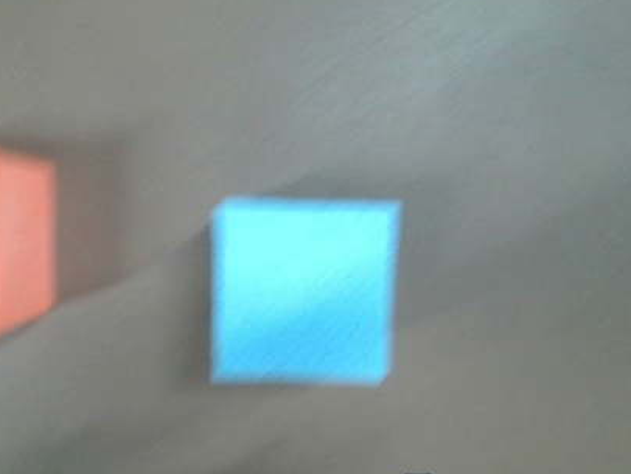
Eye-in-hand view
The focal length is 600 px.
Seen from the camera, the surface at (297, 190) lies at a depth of 10 in.
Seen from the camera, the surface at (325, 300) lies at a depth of 8 in.
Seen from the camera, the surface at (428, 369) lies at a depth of 11 in.
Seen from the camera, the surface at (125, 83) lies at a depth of 10 in.
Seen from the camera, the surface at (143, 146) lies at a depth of 10 in.
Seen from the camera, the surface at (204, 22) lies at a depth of 10 in.
